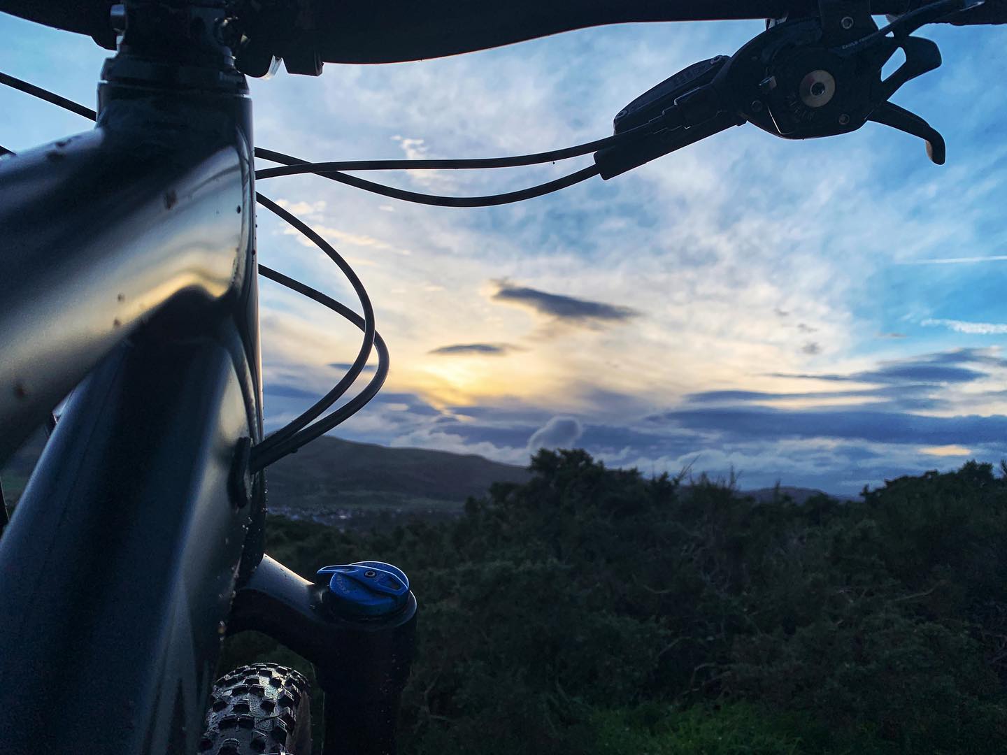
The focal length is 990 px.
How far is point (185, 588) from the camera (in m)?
0.312
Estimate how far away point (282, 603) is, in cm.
39.0
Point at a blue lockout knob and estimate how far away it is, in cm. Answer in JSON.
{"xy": [366, 589], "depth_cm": 40.1}
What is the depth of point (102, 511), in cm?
30.3
